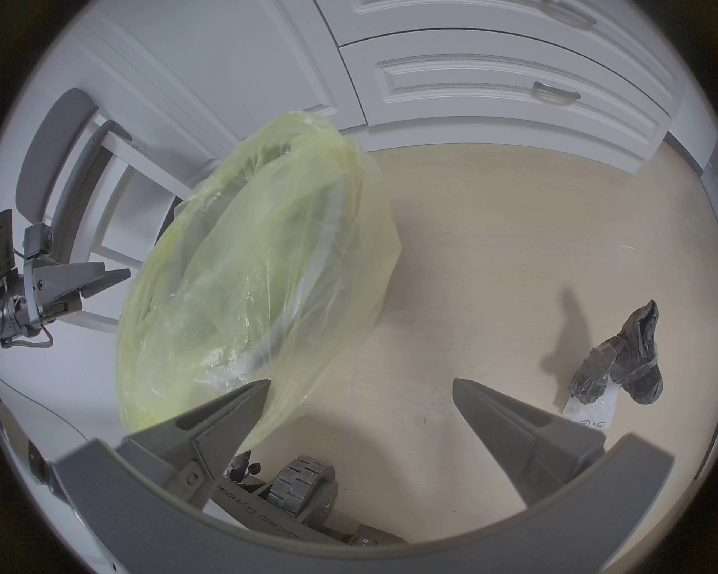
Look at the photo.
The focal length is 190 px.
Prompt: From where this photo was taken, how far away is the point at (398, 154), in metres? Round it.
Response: 0.41m

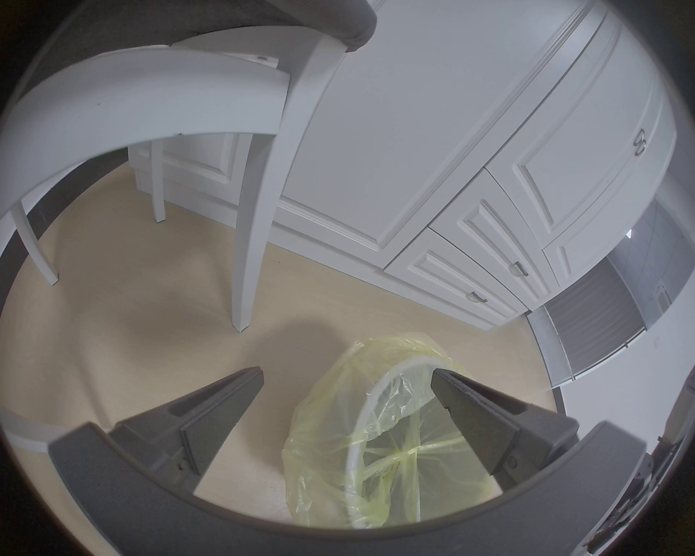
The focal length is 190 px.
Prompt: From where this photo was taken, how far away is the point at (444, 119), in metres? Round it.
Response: 0.24m

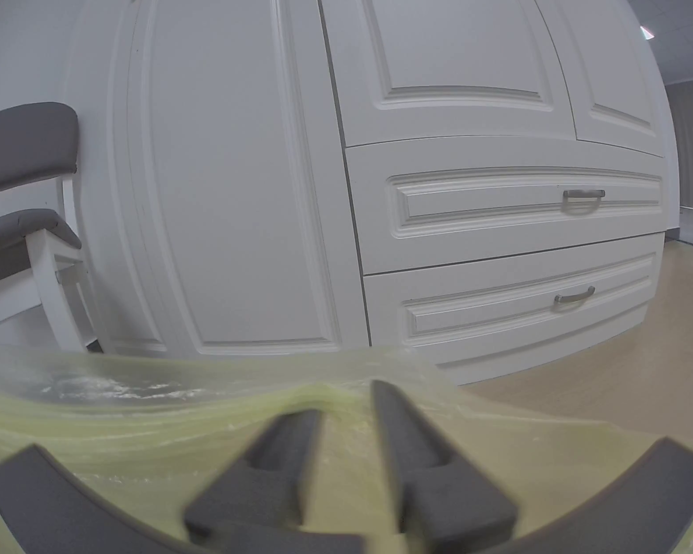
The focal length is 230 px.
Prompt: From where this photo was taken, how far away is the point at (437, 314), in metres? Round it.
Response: 0.35m

